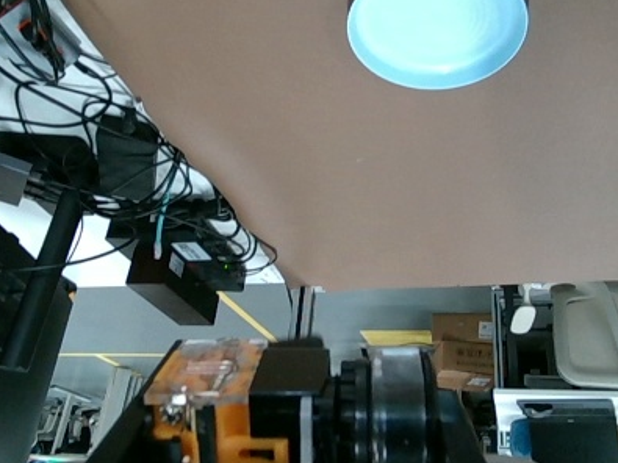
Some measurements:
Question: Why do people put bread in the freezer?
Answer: Freezing bread keeps it from going stale or mouldy for longer.

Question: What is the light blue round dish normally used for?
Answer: It is normally used for holding or serving food.

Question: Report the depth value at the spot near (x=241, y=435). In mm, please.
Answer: 134

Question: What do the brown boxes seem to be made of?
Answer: They seem to be made of cardboard.

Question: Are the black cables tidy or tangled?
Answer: The black cables are tangled.

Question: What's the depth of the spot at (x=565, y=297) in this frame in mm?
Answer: 1635

